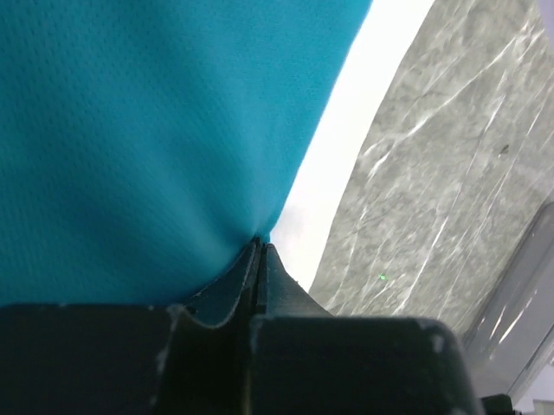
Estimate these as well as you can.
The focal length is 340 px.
Prompt: Does the white t-shirt located at (346, 147) or the teal cloth located at (156, 130) sit farther from the camera?
Response: The white t-shirt

Prompt: Any idea how far the white t-shirt located at (346, 147) is from the teal cloth located at (156, 130)? Answer in inches.
Response: 3.8 inches

Prompt: How do pixel (137, 118) and pixel (415, 141) compare, which is closer to the camera?
Response: Pixel (137, 118)

Prompt: How far off is pixel (407, 271) from pixel (525, 347)? Answer in inches.
Response: 25.7 inches

Prompt: how far away is pixel (525, 347) from the camera in this shot
Answer in inches.
Response: 28.9 inches

Prompt: Estimate depth: pixel (158, 79). Answer in inches.
Response: 3.6 inches

Prompt: Compare pixel (71, 32) with pixel (407, 271): which one is closer to the camera?
Response: Pixel (71, 32)

